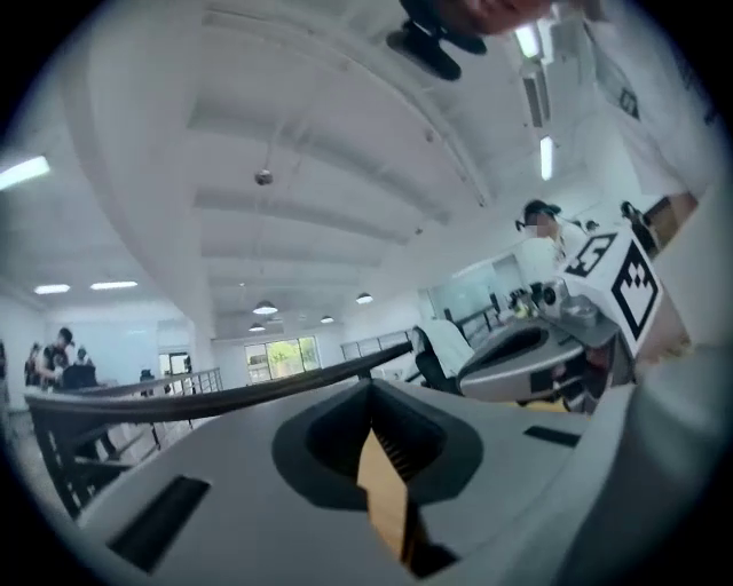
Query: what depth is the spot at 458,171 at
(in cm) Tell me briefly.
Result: The depth of the spot at 458,171 is 241 cm.
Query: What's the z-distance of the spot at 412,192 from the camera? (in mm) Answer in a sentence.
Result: Seen from the camera, the spot at 412,192 lies at a depth of 3126 mm.
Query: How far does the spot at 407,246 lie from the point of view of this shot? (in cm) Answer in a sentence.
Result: The spot at 407,246 appears at a camera distance of 511 cm.
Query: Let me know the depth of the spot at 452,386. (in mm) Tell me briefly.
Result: The spot at 452,386 sits 727 mm from the camera.
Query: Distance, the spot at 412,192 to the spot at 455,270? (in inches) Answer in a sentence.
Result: The direct distance between the spot at 412,192 and the spot at 455,270 works out to 90 in.
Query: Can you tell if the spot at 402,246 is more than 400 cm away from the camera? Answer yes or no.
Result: yes
